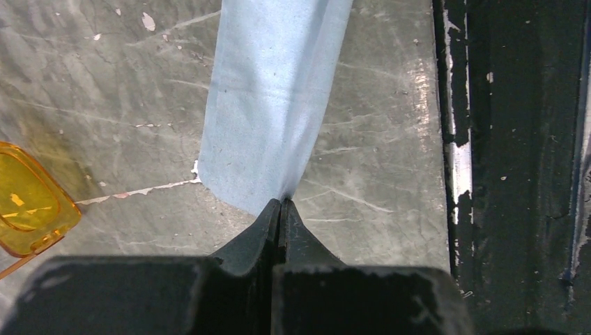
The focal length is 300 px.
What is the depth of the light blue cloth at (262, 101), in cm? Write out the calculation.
Real size ≈ 6.1 cm
Edges: (208, 93), (325, 111)
Size in the image = sqrt((325 - 208)^2 + (111 - 93)^2) = 118 px
Distance = focal length * real size / size in the image = 300 * 6.1 / 118 = 15.5 cm
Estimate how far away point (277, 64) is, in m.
0.14
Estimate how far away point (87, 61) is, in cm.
15.5
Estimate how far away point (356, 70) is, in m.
0.15
